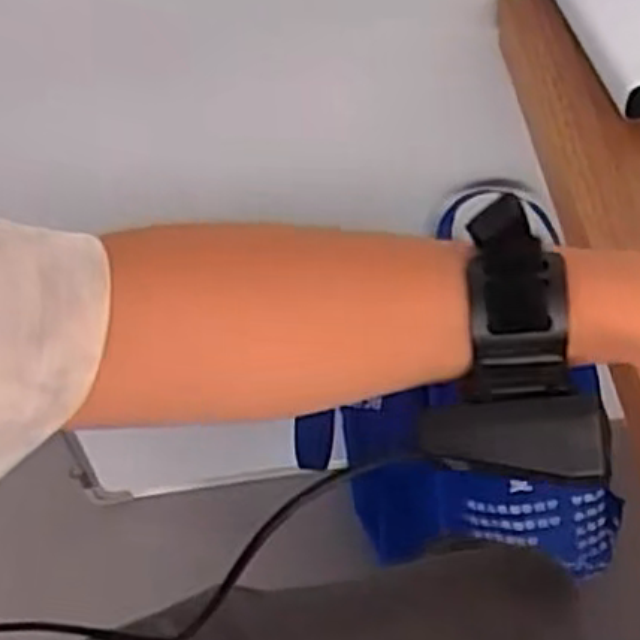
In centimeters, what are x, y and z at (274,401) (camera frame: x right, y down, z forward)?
(-1.8, 3.3, 39.3)

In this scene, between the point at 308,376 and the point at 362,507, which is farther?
the point at 362,507

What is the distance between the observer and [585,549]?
0.99 meters

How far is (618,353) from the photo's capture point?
0.36 m

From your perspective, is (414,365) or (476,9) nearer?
(414,365)

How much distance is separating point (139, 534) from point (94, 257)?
98.6 centimetres

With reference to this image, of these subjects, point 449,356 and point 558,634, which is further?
point 558,634

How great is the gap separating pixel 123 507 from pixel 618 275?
1.03 meters

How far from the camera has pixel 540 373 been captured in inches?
14.47

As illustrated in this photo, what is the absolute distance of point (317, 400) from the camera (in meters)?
0.39

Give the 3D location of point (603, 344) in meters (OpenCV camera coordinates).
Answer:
(0.106, 0.009, 0.358)

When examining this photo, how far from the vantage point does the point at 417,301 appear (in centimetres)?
35.9

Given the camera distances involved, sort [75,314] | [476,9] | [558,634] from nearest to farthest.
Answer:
1. [75,314]
2. [558,634]
3. [476,9]

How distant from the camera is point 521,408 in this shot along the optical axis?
0.36 meters

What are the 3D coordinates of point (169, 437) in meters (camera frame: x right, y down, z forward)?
(-0.186, 0.146, 1.224)

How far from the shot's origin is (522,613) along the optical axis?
1.830ft

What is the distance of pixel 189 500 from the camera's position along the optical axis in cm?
127.6

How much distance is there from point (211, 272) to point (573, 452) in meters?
0.15

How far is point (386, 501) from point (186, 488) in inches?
14.25

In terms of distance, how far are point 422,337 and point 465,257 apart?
0.03 m

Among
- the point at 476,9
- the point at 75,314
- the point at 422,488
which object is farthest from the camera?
the point at 422,488

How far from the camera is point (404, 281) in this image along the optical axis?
0.36m

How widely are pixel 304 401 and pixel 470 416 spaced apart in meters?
0.07
